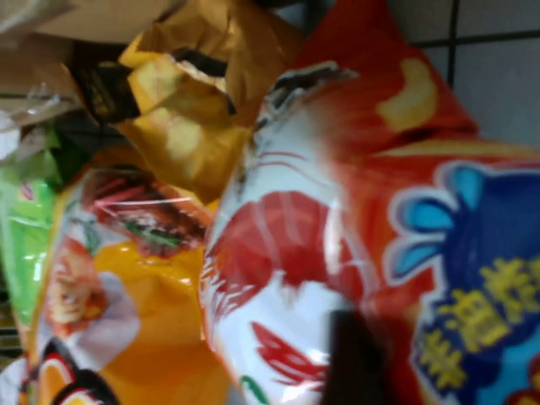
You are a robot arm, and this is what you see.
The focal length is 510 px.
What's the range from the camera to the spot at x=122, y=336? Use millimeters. 237
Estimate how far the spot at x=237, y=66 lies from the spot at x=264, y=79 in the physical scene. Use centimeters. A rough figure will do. 1
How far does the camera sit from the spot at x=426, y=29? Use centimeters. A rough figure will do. 18
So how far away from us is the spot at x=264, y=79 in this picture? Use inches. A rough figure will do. 7
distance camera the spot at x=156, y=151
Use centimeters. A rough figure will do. 22
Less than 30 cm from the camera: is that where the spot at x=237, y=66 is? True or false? True.
